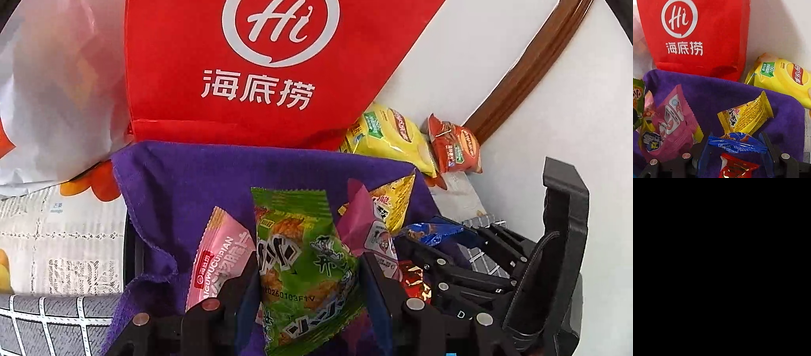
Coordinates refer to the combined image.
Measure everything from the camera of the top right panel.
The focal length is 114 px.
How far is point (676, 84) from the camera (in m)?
0.223
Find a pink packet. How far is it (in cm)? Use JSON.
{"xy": [668, 120], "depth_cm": 10.3}
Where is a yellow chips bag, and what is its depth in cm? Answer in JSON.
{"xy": [787, 82], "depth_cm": 21.1}
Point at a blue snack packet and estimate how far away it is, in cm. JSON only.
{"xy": [736, 144], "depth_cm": 9.8}
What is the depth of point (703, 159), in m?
0.075
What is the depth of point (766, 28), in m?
0.222
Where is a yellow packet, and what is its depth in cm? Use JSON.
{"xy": [747, 116], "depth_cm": 14.8}
